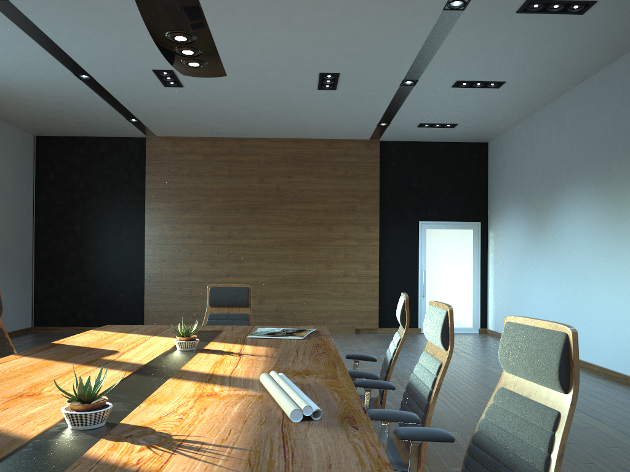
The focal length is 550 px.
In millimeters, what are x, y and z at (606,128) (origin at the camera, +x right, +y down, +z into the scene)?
(3490, -1592, 6517)

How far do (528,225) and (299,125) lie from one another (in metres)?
4.14

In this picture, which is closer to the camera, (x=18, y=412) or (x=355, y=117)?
(x=18, y=412)

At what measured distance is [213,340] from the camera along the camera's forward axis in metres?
3.59

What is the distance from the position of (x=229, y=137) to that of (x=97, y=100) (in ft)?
9.07

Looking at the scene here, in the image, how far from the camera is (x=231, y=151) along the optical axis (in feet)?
33.9

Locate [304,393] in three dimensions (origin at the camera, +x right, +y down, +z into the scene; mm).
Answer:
(-39, 514, 2112)

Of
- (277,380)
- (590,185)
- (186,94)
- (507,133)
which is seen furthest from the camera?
(507,133)

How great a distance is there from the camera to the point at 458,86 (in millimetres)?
7299

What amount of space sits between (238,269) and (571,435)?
7.11 m

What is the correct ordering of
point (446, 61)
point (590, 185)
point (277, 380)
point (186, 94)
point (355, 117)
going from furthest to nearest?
point (355, 117) → point (186, 94) → point (590, 185) → point (446, 61) → point (277, 380)

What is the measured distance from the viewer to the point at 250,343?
3.46 m

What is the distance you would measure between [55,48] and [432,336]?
224 inches

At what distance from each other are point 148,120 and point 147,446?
850 cm

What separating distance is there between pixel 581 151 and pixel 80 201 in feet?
28.1

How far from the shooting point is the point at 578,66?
6536 mm

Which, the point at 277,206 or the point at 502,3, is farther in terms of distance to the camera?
the point at 277,206

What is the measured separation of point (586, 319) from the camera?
6943 mm

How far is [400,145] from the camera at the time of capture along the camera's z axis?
415 inches

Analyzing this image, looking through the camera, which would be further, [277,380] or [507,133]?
[507,133]

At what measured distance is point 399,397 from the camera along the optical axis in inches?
212

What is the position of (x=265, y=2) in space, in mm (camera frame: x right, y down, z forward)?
(-456, -2382, 5019)

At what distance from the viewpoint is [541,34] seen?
5648 millimetres
